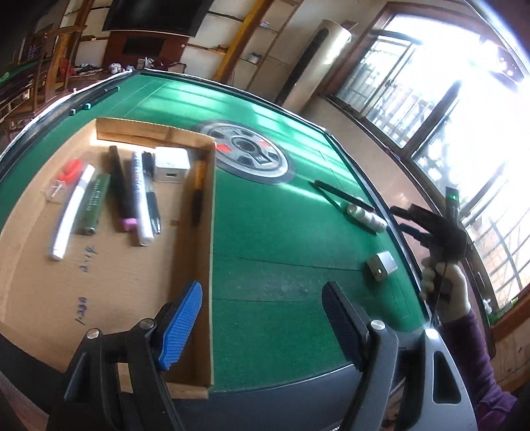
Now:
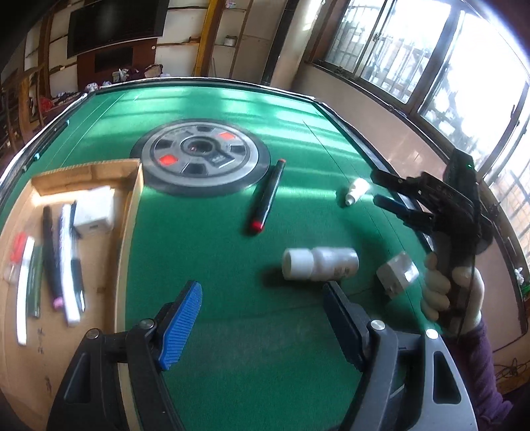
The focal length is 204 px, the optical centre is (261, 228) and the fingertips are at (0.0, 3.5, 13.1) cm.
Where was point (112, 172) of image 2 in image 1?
[186, 140]
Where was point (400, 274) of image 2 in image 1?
[385, 264]
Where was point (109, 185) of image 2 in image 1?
[183, 148]
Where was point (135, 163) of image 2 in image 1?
[211, 140]
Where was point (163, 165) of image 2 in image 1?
[220, 151]
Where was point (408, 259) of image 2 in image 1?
[390, 256]
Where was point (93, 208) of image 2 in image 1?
[174, 159]
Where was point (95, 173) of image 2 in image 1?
[171, 135]
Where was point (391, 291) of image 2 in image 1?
[377, 274]
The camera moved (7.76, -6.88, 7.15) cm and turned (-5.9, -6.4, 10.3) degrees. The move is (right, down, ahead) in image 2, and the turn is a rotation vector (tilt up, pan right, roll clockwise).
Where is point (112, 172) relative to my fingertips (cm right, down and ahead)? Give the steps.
Same point in image 1: (186, 140)
Lens distortion: too large to triangulate
Estimated depth ≈ 19.2 cm
Right of the camera ≈ -18.3 cm
Down from the camera ≈ -6.9 cm
From the fingertips = (right, down, depth) − fingertips = (-18.3, -6.9, 19.2) − (0.0, 3.5, 13.1) = (-18.3, -10.4, 6.1) cm
Between the fingers? no
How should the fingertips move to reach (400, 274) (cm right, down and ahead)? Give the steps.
Same point in image 1: (385, 264)
Lens distortion: too large to triangulate
Estimated depth ≈ 20.9 cm
Right of the camera ≈ 17.4 cm
Down from the camera ≈ 5.7 cm
From the fingertips = (right, down, depth) − fingertips = (17.4, 5.7, 20.9) − (0.0, 3.5, 13.1) = (17.4, 2.2, 7.8) cm
Between the fingers? no
